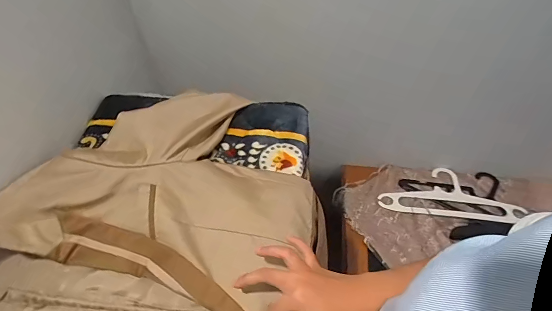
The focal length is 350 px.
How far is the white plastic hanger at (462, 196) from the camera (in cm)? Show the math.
Endpoints: (377, 197), (528, 212)
Real size: about 45.5 cm
Apparent size = sqrt((528 - 377)^2 + (212 - 197)^2) = 152 px
Distance from the camera = focal length * real size / apparent size = 350 * 45.5 / 152 = 104.8 cm
